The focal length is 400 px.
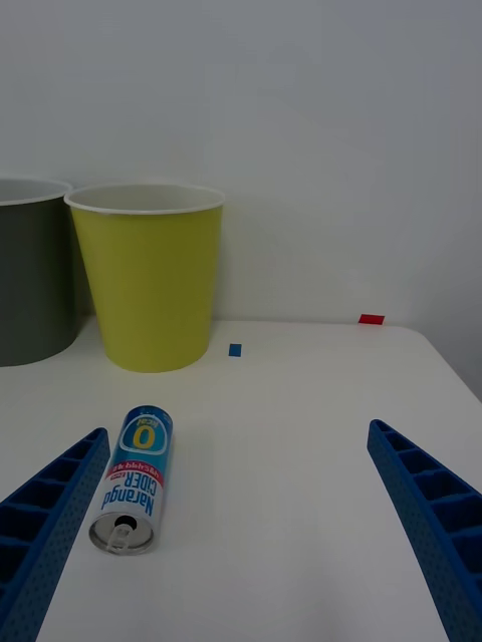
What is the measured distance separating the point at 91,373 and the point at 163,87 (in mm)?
407

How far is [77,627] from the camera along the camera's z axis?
0.904 ft

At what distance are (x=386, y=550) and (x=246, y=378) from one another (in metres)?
0.28

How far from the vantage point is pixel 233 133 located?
0.57 metres

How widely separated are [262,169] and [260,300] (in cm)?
22.1

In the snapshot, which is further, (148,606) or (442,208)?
(442,208)

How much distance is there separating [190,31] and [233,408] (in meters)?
0.49

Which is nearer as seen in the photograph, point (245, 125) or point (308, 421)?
point (308, 421)

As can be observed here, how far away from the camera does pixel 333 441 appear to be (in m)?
0.45

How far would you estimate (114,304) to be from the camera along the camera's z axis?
503mm

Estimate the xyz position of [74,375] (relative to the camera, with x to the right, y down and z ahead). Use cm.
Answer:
(-22.4, 7.2, 54.3)

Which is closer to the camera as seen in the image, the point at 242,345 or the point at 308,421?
the point at 308,421

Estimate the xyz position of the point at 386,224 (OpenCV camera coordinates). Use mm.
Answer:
(241, -161, 637)

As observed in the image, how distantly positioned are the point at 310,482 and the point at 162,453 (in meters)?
0.15

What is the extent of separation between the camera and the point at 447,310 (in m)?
0.71

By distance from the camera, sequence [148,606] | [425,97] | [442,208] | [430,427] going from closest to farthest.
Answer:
[148,606] < [430,427] < [425,97] < [442,208]

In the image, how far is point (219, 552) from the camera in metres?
0.33

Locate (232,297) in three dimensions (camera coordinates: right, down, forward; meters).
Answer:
(-0.008, -0.046, 0.699)

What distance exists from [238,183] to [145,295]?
0.795 ft

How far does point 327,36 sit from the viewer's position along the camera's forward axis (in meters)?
0.51

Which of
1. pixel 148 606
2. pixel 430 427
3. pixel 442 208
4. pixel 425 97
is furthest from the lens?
pixel 442 208

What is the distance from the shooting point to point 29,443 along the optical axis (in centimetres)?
42.7

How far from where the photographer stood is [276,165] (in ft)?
1.94
